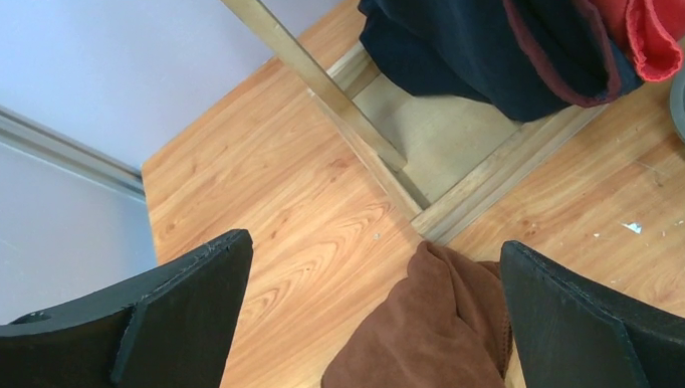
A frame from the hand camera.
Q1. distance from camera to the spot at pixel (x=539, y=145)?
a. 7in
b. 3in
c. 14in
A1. c. 14in

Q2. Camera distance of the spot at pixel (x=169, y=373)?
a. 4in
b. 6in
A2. a. 4in

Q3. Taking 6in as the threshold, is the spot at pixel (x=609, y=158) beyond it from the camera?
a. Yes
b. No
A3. a. Yes

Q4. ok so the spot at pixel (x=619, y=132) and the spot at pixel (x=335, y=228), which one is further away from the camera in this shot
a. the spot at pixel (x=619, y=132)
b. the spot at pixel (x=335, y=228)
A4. b. the spot at pixel (x=335, y=228)

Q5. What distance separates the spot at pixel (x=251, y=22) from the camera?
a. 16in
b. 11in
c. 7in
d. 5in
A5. b. 11in

